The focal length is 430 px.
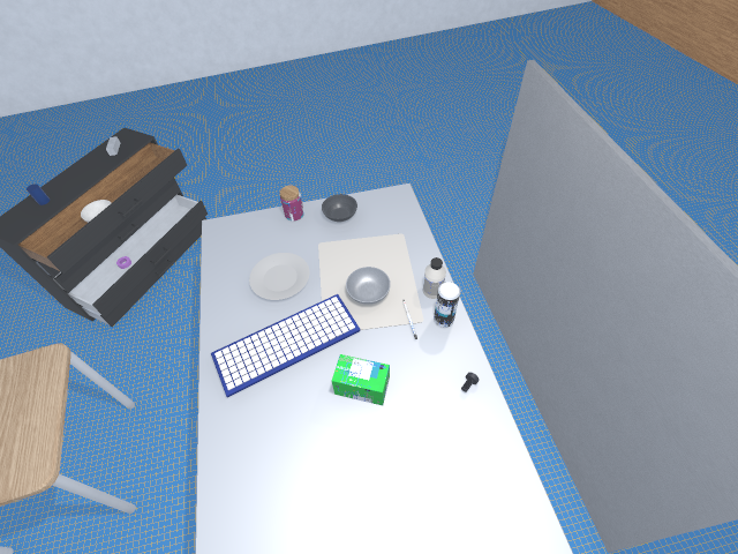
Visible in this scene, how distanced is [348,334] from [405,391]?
0.666 feet

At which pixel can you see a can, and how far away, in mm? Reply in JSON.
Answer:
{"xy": [446, 304], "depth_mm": 1023}

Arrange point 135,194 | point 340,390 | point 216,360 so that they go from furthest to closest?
point 135,194 → point 216,360 → point 340,390

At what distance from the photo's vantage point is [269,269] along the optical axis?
124.7 cm

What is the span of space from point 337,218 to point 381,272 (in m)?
0.25

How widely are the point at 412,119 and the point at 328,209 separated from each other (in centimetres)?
168.5

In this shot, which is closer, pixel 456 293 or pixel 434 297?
pixel 456 293

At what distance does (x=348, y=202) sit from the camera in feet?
4.55

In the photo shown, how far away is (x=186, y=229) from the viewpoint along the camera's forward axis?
205.0cm

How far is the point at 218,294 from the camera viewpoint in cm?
120.2

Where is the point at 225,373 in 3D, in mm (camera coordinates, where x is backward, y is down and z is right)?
(-1034, 232, -346)

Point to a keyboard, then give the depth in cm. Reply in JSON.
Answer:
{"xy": [283, 344], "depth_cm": 107.6}

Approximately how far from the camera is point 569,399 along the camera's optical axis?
1.37m

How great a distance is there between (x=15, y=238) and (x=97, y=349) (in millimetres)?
546

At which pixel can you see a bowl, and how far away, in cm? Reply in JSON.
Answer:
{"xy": [368, 285], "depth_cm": 119.6}

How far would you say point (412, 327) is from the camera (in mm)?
1105

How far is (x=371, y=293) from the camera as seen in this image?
117.8 centimetres

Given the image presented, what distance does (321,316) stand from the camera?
1.12 meters

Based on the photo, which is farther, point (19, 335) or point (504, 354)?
point (19, 335)

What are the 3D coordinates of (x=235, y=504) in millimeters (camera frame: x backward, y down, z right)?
(-874, 465, -272)
